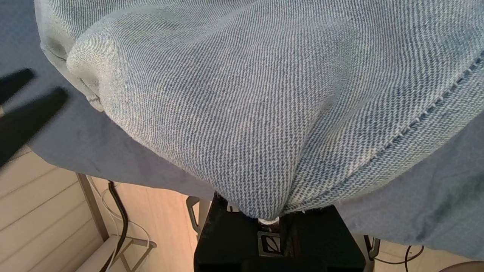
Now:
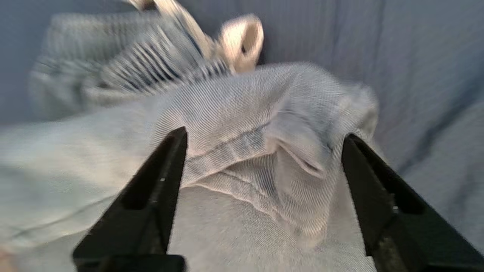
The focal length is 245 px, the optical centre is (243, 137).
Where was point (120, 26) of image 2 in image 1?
out of view
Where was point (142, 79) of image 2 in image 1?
out of view
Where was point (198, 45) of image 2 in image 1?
out of view
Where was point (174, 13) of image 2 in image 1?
out of view
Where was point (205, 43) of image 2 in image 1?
out of view
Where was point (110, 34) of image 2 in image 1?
out of view
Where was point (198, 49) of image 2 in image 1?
out of view
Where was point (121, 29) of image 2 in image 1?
out of view
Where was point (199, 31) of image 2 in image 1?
out of view
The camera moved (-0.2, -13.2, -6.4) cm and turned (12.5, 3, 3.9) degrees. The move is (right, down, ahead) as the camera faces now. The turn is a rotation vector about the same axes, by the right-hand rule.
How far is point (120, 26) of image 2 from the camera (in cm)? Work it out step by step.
Match in image 1: out of view, so can't triangulate
Estimated depth ≈ 19.9 cm
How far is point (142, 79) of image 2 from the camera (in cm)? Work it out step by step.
Match in image 1: out of view, so can't triangulate
Estimated depth ≈ 19.1 cm
